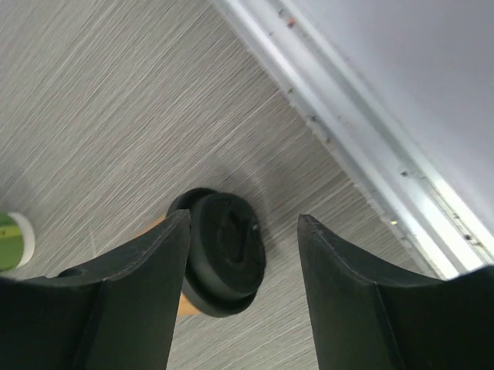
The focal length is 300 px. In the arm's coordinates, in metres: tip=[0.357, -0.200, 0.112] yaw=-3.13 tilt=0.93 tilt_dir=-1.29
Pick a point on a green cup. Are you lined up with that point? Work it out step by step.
Green cup: at (16, 227)
Spot straight below the gripper: (285, 209)
Gap right in the image ≈ -0.280 m
Gap up in the image ≈ -0.027 m
Image right, in the arm's axes = (cos(yaw), sin(yaw)) = (cos(-3.13), sin(-3.13)) = (-1.000, -0.012)
Image up, in the arm's axes = (-sin(yaw), cos(yaw)) = (0.012, -1.000)
Move = gap right × image right + gap up × image up = -0.280 × (-1.000, -0.012) + (-0.027) × (0.012, -1.000) = (0.280, 0.030) m
Target = tip + move = (0.357, -0.200) + (0.280, 0.030) = (0.637, -0.170) m
Length of the move = √(0.280² + 0.030²) = 0.282 m
Lined up (within 0.02 m)? 0.282 ≥ 0.02, so no
